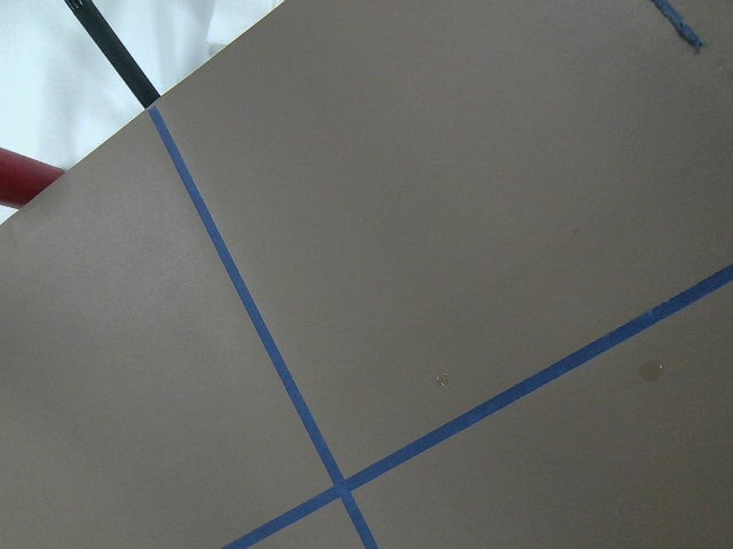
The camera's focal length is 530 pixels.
1. distance camera the surface at [140, 333]
49.7 cm
2. depth of the surface at [392, 437]
42.3 cm
3. Give me the depth of the surface at [104, 97].
65.0 cm
4. For this image, is the surface at [699, 467] less than 15 cm away from the camera? (Y/N)
N
